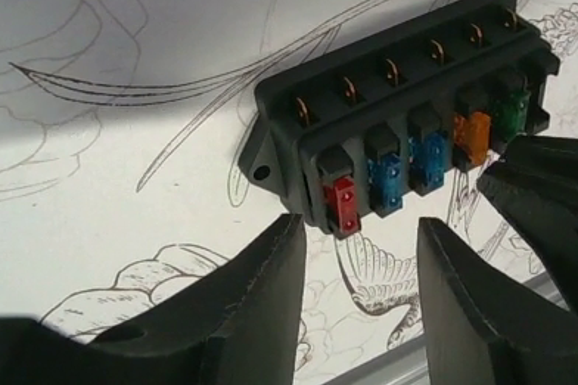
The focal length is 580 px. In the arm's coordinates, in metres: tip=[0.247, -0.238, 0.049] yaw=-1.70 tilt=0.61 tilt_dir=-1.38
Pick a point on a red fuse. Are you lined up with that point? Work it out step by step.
Red fuse: at (341, 192)
Going straight down, the gripper lands at: (312, 191)
Offset right in the image ≈ 0.006 m
Offset up in the image ≈ 0.001 m
Image right, in the arm's axes = (cos(yaw), sin(yaw)) = (cos(-1.70), sin(-1.70)) = (-0.129, -0.992)
Image up, in the arm's axes = (-sin(yaw), cos(yaw)) = (0.992, -0.129)
Move = offset right × image right + offset up × image up = 0.006 × (-0.129, -0.992) + 0.001 × (0.992, -0.129) = (0.000, -0.006) m
New position = tip + move = (0.247, -0.238) + (0.000, -0.006) = (0.247, -0.244) m
Length of the move = √(0.000² + (-0.006)²) = 0.006 m
Lined up (within 0.02 m)? 0.006 < 0.02, so yes
